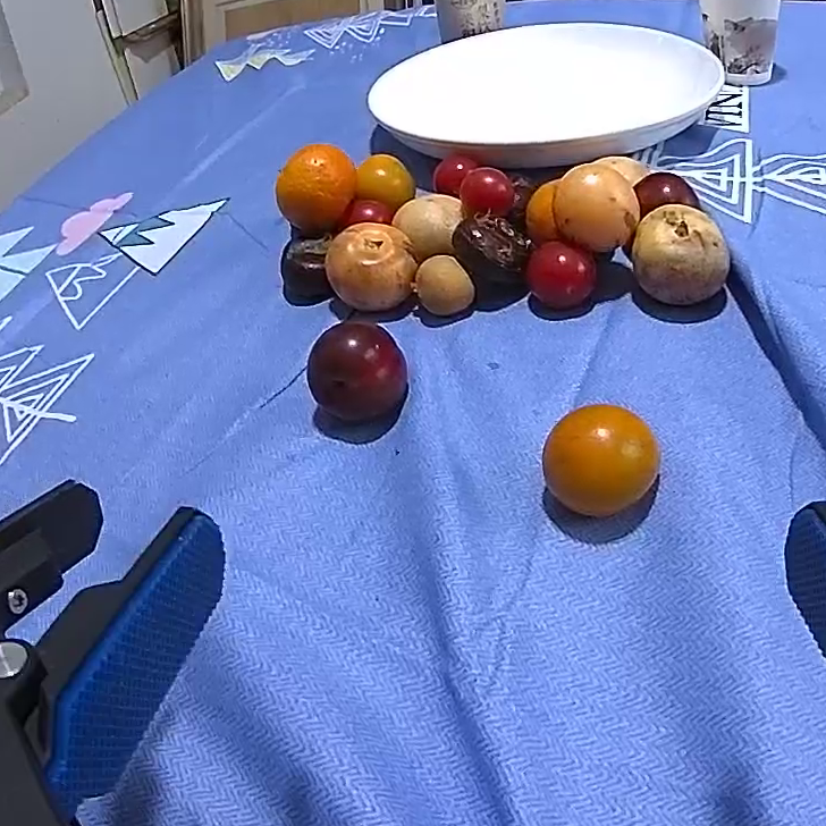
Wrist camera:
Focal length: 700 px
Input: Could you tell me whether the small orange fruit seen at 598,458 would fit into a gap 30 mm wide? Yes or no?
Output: No
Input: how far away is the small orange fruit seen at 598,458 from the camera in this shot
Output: 22.7 cm
